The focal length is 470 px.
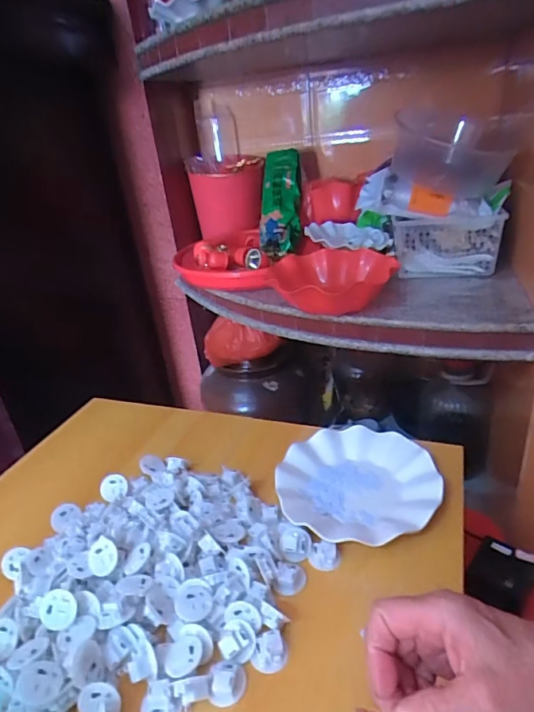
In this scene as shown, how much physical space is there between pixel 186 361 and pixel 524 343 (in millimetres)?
898

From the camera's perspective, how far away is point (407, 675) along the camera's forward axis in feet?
0.979

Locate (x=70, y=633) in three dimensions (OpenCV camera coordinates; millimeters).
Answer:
(-169, 238, 404)

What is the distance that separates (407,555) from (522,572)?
0.296 meters

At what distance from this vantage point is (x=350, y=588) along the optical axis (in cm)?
45.3

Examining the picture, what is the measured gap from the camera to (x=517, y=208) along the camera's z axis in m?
0.915

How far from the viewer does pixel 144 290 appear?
4.147 ft

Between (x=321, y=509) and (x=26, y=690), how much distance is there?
30.9cm

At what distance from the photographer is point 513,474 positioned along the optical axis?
1.012 metres

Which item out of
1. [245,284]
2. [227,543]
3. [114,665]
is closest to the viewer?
[114,665]

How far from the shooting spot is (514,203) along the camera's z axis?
914 mm

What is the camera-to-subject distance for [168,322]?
1328mm

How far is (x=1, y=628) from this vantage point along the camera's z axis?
0.424 meters

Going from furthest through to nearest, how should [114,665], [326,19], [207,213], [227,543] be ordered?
1. [207,213]
2. [326,19]
3. [227,543]
4. [114,665]

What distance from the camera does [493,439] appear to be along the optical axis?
1077 millimetres

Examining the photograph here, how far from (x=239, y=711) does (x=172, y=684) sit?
56 mm

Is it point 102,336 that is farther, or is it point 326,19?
point 102,336

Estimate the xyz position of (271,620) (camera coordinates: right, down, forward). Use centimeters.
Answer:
(0.4, 23.0, 40.9)

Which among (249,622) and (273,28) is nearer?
(249,622)

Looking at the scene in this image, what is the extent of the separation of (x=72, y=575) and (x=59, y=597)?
4.3 centimetres

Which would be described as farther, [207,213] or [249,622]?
[207,213]

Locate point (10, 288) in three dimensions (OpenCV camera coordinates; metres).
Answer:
(-0.612, -0.162, 1.124)

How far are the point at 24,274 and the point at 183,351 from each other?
0.447m
